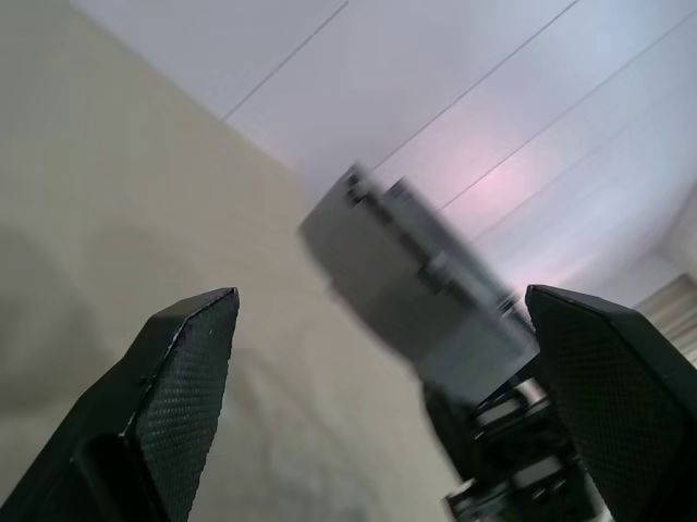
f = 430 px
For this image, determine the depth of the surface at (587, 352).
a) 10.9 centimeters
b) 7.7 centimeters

b

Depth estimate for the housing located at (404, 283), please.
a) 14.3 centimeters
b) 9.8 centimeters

b

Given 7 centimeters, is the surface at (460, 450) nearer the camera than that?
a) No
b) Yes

a

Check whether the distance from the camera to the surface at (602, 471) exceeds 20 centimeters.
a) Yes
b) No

b

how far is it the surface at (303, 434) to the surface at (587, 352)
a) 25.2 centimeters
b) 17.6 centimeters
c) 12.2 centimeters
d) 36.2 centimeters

a

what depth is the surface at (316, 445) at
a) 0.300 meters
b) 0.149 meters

a

